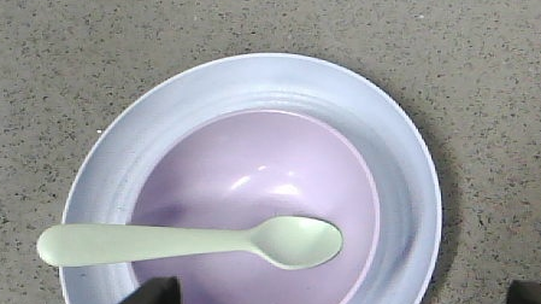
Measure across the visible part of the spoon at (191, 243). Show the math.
Physical span ~ 15.4 cm
Edges: (37, 243), (341, 243)
Span in the image = 341 - 37 = 304 px
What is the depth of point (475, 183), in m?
0.369
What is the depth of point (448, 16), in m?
0.433
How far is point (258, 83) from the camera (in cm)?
39.4
